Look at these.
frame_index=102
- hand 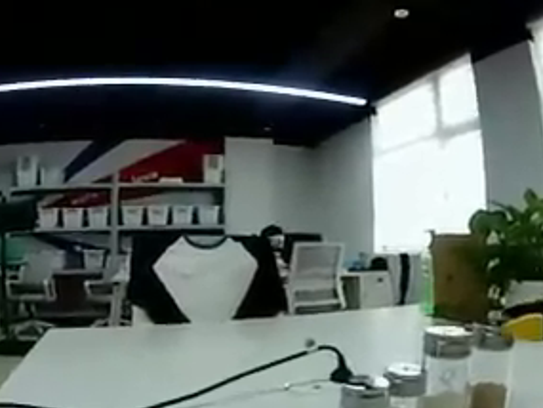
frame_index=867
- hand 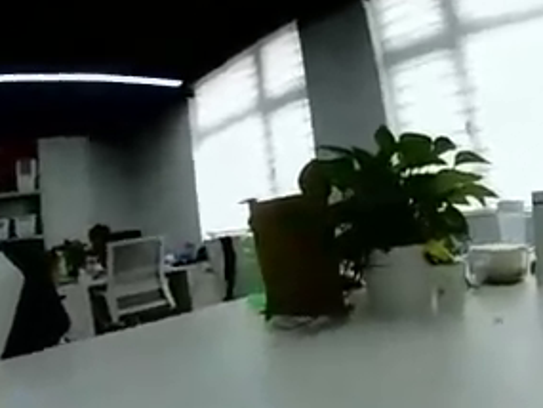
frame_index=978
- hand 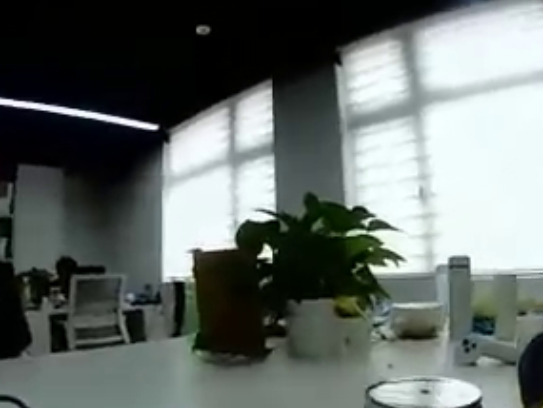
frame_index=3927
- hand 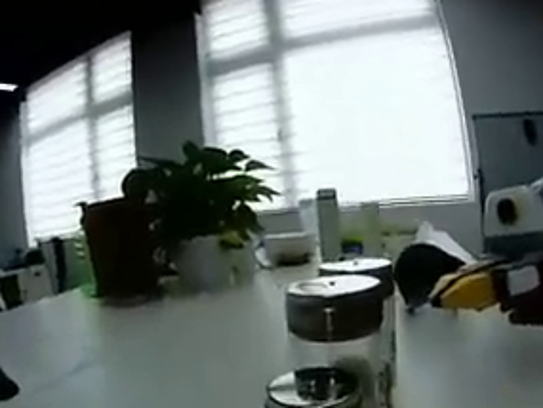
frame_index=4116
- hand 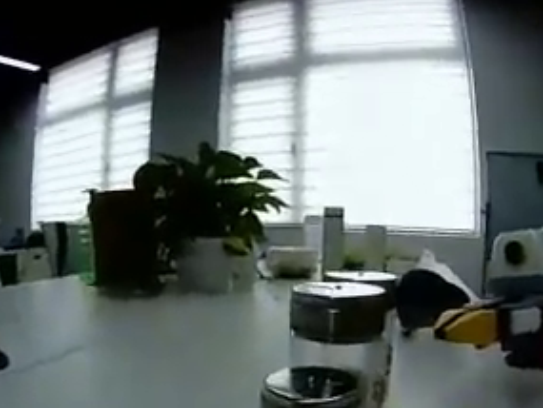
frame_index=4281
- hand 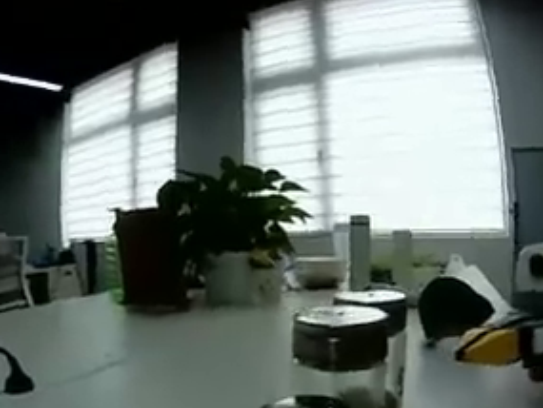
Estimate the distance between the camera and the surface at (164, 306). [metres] The camera depth at the surface at (164, 306) is 0.99 m.
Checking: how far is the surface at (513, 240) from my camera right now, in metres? The surface at (513, 240) sits 1.89 m from the camera.
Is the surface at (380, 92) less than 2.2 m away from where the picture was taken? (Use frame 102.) No.
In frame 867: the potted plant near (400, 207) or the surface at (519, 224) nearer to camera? Looking at the potted plant near (400, 207) and the surface at (519, 224), what sits nearer the lens is the potted plant near (400, 207).
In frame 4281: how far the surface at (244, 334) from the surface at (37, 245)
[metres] A straight line from the surface at (244, 334) to the surface at (37, 245) would be 4.33 m long.
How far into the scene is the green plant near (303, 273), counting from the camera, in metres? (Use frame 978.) The range from the camera to the green plant near (303, 273) is 0.88 m.
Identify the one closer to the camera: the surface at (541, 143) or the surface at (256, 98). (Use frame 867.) In the depth comparison of the surface at (541, 143) and the surface at (256, 98), the closer one is the surface at (541, 143).
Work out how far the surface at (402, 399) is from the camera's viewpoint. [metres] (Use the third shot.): The z-distance from the camera to the surface at (402, 399) is 0.15 m.
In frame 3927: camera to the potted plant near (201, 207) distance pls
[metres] Looking through the camera, the potted plant near (201, 207) is about 0.98 m away.
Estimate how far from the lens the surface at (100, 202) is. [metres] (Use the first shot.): The distance between the camera and the surface at (100, 202) comes out to 4.90 m.
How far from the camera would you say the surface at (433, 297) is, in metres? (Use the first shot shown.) The surface at (433, 297) sits 1.12 m from the camera.
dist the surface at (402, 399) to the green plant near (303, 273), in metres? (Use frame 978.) The 3D distance between the surface at (402, 399) and the green plant near (303, 273) comes to 0.74 m.
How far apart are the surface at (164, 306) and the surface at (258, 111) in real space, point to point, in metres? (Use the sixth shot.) The 3D distance between the surface at (164, 306) and the surface at (258, 111) comes to 2.20 m.
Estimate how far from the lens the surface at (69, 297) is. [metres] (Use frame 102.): Along the camera's viewing axis, the surface at (69, 297) is 4.27 m out.
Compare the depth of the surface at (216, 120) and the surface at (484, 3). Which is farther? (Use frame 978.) Looking at the surface at (216, 120) and the surface at (484, 3), the one further back is the surface at (216, 120).
